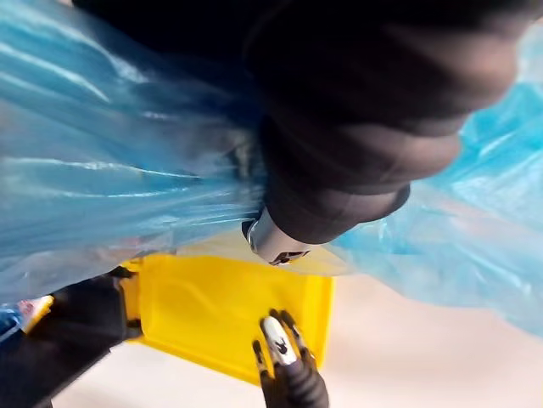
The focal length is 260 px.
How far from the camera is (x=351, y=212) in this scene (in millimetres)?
95

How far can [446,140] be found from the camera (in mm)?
63

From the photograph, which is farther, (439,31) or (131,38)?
(131,38)

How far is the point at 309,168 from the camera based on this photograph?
0.253 feet

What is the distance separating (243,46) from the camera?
0.066m

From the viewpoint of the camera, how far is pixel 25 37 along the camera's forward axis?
78 millimetres

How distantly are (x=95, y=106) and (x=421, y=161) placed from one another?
4.68 inches

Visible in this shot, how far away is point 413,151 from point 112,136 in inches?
4.14

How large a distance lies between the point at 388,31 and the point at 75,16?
104 millimetres

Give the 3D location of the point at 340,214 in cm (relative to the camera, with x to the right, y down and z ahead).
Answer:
(2.3, 0.1, 9.5)

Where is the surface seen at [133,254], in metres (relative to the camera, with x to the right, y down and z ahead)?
(-0.074, 0.021, 0.131)

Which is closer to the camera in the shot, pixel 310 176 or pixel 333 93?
pixel 333 93

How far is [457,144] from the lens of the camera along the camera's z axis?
0.226ft

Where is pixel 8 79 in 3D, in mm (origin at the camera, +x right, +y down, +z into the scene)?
(-87, -43, 81)

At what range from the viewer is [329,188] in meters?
0.080

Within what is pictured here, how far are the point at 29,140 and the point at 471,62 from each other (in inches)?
4.75

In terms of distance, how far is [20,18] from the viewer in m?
0.075

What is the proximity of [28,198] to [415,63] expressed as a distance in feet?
0.393

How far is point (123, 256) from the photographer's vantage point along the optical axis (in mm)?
135
